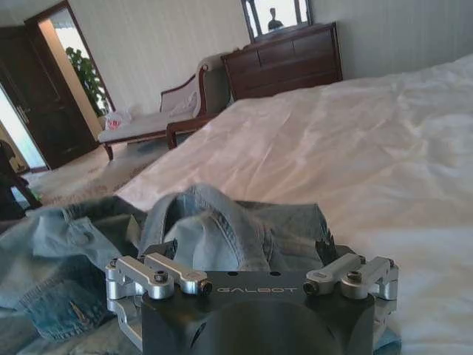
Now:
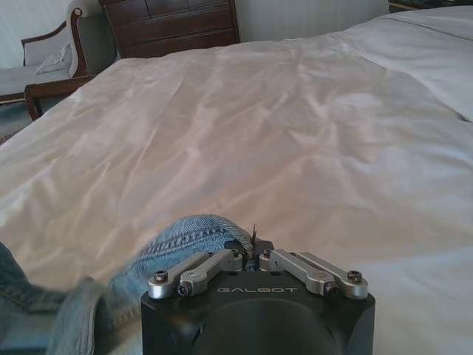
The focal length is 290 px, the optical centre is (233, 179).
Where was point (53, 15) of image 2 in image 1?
[185, 72]
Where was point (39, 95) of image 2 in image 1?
[176, 130]
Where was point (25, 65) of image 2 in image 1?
[161, 111]
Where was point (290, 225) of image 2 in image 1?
[377, 208]
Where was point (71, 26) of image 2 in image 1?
[198, 78]
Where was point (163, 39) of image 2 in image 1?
[271, 83]
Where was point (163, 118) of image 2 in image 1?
[276, 140]
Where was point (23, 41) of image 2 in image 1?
[162, 92]
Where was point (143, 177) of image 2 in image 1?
[263, 178]
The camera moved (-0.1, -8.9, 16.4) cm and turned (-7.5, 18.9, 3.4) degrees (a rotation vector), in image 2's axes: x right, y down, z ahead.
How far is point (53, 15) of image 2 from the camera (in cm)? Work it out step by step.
Same point in image 1: (185, 72)
Lens distortion: small
Without the rotation = (185, 72) rotated by (7.5, -18.9, -3.4) degrees = (60, 15)
Parallax in x = 60 - 53 = 7 px, too small to triangulate
Depth: about 295.9 cm
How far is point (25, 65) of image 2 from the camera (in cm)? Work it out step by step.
Same point in image 1: (161, 111)
Lens distortion: small
Without the rotation = (161, 111) rotated by (7.5, -18.9, -3.4) degrees = (33, 63)
Parallax in x = 33 - 25 = 8 px, too small to triangulate
Depth: about 320.0 cm
